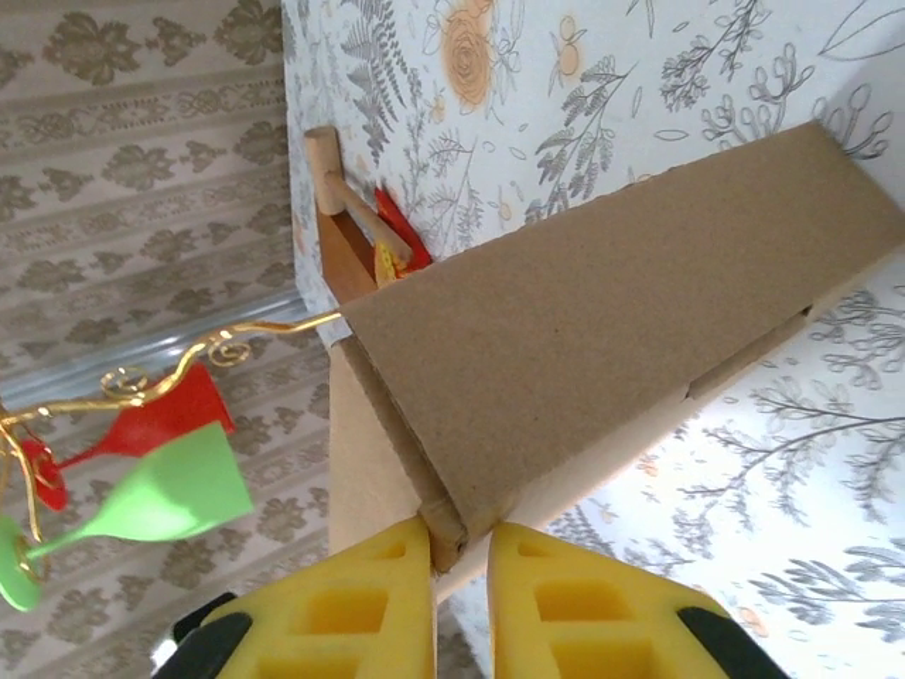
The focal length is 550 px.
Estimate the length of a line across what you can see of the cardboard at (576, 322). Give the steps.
Physical size: about 15.4 cm
Endpoints: (334, 493), (834, 141)
Apparent size = sqrt((834 - 334)^2 + (493 - 141)^2) = 611 px
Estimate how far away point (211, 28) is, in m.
0.494
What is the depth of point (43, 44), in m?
0.442
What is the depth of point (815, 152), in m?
0.138
